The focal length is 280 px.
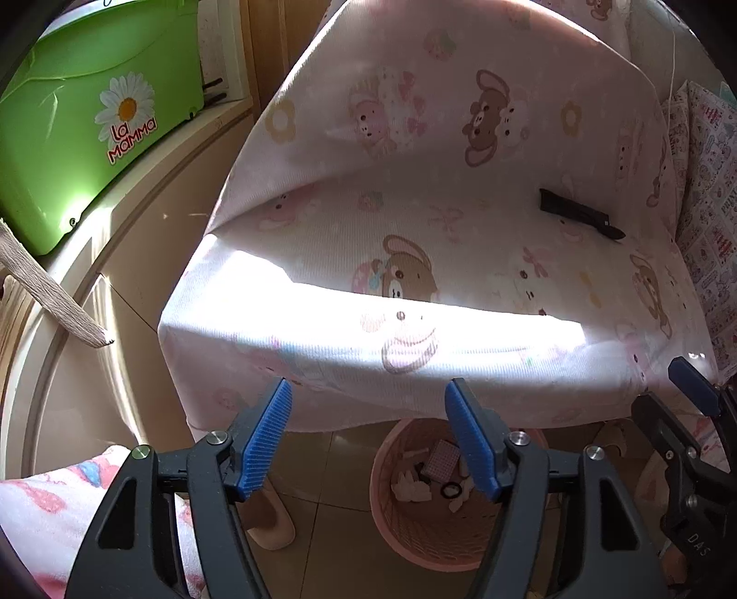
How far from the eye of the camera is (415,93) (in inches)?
6.84

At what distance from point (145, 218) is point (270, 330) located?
0.929ft

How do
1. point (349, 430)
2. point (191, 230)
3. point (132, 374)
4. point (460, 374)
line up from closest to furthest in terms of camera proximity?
point (460, 374)
point (132, 374)
point (191, 230)
point (349, 430)

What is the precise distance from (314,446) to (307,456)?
0.025 meters

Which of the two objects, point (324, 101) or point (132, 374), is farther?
point (132, 374)

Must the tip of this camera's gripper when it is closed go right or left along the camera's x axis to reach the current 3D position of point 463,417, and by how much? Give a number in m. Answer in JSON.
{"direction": "right", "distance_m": 0.034}

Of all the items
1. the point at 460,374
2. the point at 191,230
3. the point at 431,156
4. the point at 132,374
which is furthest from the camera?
the point at 191,230

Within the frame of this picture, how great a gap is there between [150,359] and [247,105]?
0.484 metres

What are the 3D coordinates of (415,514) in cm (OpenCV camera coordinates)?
(9.0, 38.1, 41.3)

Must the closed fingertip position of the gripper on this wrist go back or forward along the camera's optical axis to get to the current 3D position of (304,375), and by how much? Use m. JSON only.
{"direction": "forward", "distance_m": 0.026}

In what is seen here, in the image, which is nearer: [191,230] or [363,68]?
[363,68]

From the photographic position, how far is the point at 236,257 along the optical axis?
7.26 inches

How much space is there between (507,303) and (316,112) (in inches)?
7.58

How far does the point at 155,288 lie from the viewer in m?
0.308

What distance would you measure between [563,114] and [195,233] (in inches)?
19.89

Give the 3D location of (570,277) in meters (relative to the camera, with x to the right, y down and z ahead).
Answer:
(0.162, -0.024, 0.182)

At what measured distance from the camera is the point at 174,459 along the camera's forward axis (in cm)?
6.4

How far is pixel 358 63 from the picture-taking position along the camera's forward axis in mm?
158

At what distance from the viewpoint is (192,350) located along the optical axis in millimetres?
157

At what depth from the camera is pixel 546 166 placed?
21.0 cm

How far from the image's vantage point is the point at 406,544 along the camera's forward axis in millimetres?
252

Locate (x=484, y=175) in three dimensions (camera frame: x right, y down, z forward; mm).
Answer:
(110, -123, 228)

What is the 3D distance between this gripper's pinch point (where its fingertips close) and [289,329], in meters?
0.054

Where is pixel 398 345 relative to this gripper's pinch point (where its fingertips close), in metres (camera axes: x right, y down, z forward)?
(0.017, -0.015, 0.019)

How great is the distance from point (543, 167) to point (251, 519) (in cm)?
60.3

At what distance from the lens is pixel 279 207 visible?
0.710 feet

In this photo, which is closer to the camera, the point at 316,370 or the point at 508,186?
the point at 316,370
